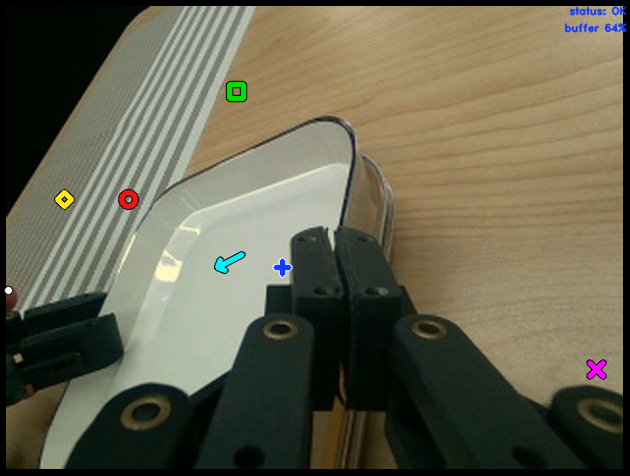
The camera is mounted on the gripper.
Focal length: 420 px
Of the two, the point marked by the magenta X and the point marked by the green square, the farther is the point marked by the green square.
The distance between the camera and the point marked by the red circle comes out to 31.4 centimeters.
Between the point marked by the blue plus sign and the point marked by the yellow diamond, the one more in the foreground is the point marked by the blue plus sign.
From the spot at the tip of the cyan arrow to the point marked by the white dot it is 11.4 centimeters.
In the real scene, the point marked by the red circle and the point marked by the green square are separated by 11.6 centimeters, point to point.
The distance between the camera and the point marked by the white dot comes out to 21.3 centimeters.
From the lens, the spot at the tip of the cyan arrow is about 20.6 centimeters away.
